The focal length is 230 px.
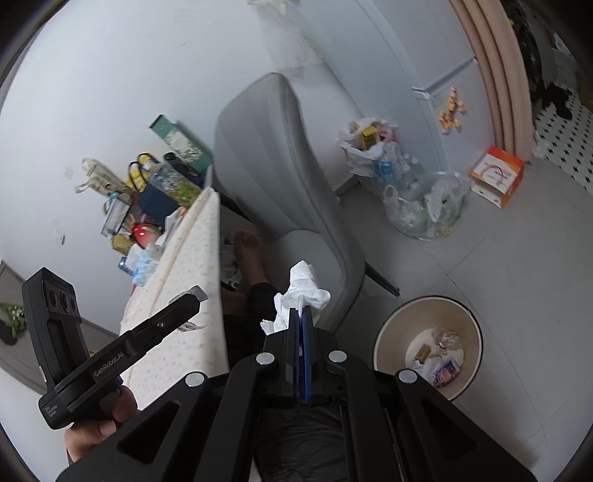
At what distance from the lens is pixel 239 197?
730 mm

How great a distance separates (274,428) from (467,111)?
1128mm

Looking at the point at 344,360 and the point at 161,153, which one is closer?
the point at 344,360

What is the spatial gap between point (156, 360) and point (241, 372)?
44.3 cm

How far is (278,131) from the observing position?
1.157ft

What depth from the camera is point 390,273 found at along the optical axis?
95.0 centimetres

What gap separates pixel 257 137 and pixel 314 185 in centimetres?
27.7

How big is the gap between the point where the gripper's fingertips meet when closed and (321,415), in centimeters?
27.9

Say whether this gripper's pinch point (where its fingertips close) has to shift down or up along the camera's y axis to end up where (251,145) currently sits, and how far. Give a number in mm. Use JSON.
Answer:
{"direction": "up", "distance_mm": 337}

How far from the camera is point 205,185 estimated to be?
76.5cm

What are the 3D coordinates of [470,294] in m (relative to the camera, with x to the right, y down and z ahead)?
(0.663, 0.152, 0.675)

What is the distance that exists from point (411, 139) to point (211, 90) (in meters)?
0.924

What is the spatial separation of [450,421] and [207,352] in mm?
318

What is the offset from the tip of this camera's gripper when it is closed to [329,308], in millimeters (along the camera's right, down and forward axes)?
(81, 97, 423)

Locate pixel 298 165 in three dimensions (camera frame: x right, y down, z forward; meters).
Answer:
(0.003, -0.147, 0.358)

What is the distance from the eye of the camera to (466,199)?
838mm

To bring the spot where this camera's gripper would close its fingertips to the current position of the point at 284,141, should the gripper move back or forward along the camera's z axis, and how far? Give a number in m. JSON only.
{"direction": "forward", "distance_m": 0.220}

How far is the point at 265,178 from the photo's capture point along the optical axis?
0.636 metres

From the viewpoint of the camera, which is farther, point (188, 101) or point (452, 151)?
point (188, 101)

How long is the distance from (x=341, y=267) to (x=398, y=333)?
0.746ft

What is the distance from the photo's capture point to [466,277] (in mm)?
715

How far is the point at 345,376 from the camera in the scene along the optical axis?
0.225 ft

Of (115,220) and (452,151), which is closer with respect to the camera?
(452,151)

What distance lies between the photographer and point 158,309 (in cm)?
48.0

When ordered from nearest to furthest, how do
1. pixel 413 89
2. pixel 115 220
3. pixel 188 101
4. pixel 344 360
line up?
pixel 344 360 → pixel 413 89 → pixel 188 101 → pixel 115 220

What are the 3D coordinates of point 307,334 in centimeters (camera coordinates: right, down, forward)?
(0.5, 3.5, 9.6)

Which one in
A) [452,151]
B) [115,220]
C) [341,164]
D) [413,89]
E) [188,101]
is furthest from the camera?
[341,164]
